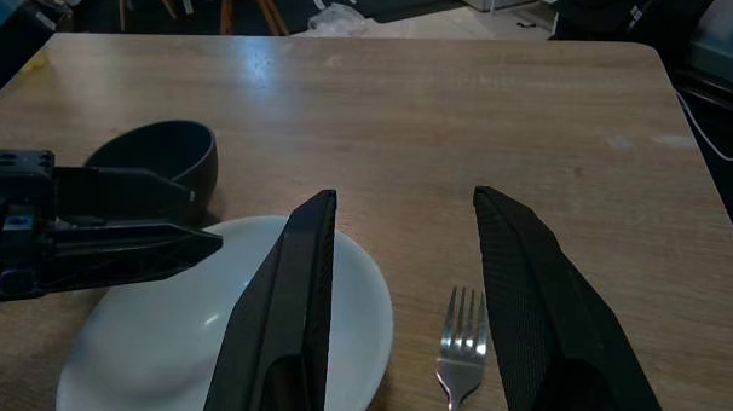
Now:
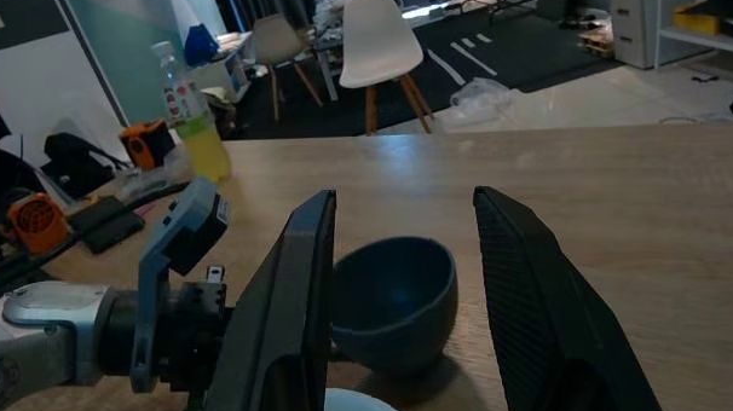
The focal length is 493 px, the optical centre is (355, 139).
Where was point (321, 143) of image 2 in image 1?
[148, 39]
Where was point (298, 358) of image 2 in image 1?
on the gripper
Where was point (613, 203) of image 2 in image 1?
[392, 97]
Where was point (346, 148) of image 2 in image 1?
[173, 45]
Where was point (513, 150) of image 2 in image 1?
[326, 54]
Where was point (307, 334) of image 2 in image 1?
on the gripper
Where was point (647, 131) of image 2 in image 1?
[434, 43]
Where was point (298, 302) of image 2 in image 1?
on the gripper
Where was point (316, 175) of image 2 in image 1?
[138, 69]
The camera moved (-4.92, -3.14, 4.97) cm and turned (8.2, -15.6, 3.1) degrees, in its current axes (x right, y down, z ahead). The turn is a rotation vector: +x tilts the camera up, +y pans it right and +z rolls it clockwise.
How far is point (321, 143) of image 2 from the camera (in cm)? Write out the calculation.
In image 1: (148, 39)
Lens distortion: small
Corrected for the turn = (148, 39) rotated by (-8.2, 15.6, -3.1) degrees = (292, 123)
Shift in x = 292 − 321 = -29 px
Pixels from centre = 292 − 355 = -63 px
Depth = (focal length × move right − pixels from centre × move ahead) / shift = (493 × (-4.92) − (-63) × 4.97) / (-29) = (-2425.56 − (-313.11)) / (-29) = -2112.45 / (-29) = 72.8 cm
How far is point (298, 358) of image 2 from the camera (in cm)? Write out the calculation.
In image 1: it moves with the camera, so can't triangulate
Depth by eye ≈ 6.5 cm
